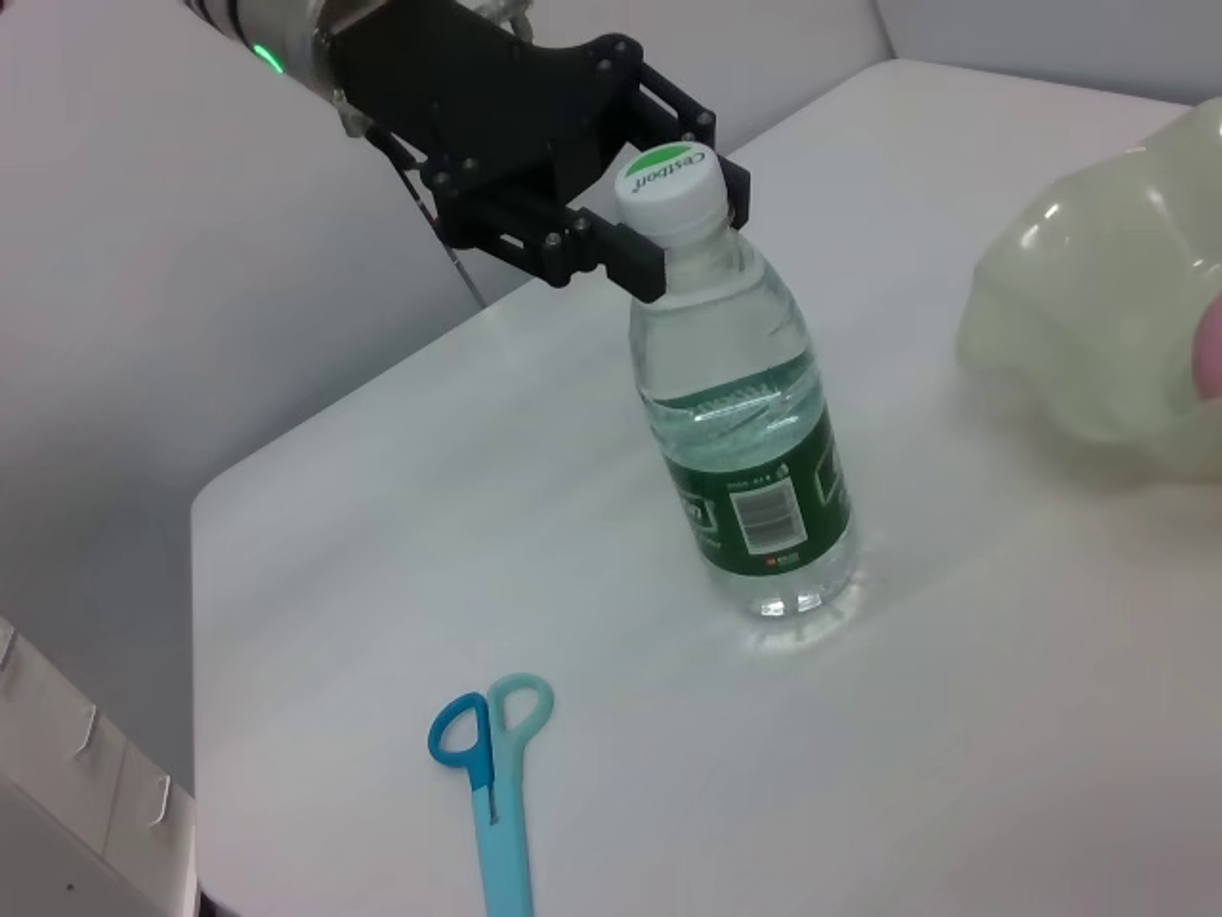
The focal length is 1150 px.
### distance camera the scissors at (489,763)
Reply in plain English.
Maybe 17.6 inches.

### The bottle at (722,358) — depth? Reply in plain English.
Maybe 14.3 inches.

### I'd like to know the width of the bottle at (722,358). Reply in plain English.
2.3 inches wide.

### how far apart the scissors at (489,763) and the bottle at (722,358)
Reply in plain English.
About 7.5 inches.

